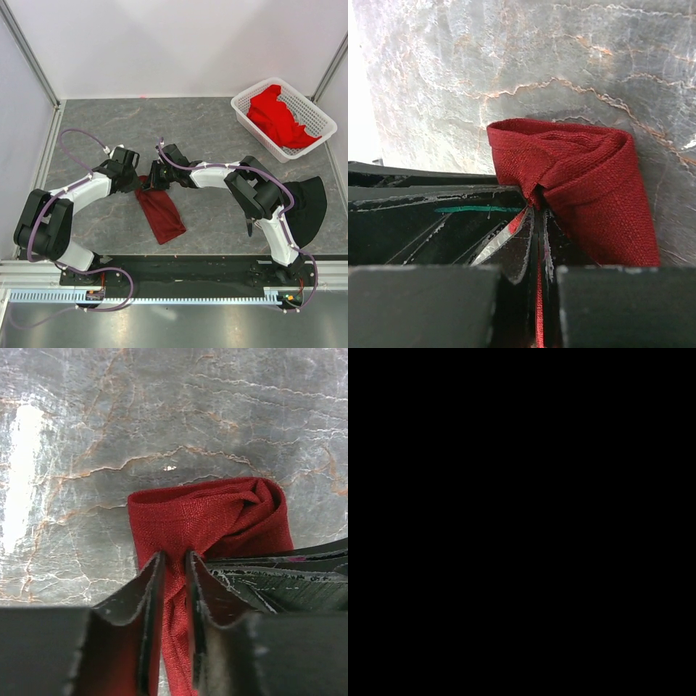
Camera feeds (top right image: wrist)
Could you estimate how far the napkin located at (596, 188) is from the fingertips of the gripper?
The gap between the jaw tips and the napkin located at (596, 188) is about 0.053 m.

